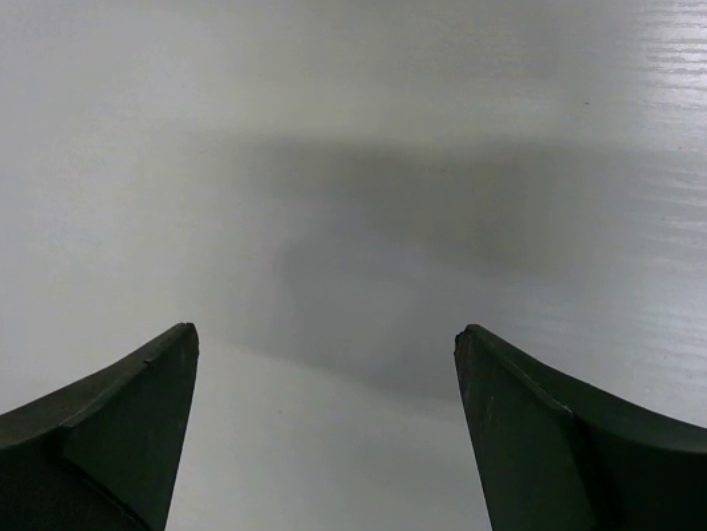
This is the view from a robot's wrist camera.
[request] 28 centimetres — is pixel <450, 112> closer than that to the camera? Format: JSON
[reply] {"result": true}
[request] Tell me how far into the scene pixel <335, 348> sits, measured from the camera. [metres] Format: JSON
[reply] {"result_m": 0.212}
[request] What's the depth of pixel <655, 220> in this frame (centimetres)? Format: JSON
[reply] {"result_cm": 15.1}
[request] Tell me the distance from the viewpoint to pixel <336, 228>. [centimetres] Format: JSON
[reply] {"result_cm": 19.3}
